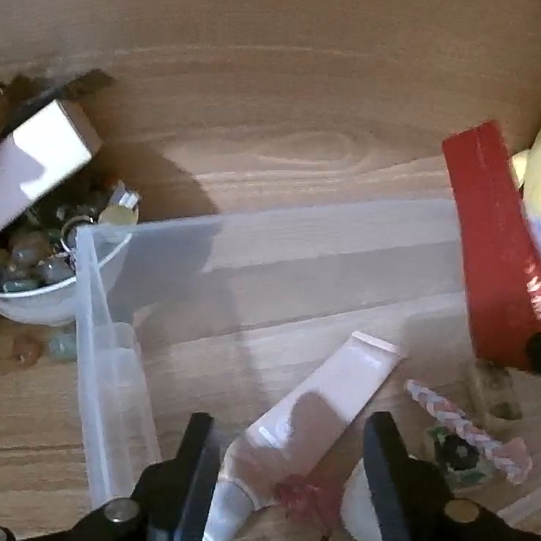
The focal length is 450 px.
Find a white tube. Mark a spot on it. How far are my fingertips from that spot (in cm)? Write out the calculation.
Where the fingertips would meet: at (291, 430), depth: about 13.1 cm
White tube: at (303, 425), depth: about 19.3 cm
Ahead = object depth - fingertip depth = 19.3 - 13.1 = 6.2 cm
Right of the fingertips: about 0.5 cm
Down from the fingertips: about 1.4 cm
Distance = sqrt(ahead^2 + right^2 + down^2) = sqrt(6.2^2 + 0.5^2 + 1.4^2) = 6.4 cm
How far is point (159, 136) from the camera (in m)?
0.255
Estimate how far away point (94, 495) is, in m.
0.100
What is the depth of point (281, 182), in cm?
30.5
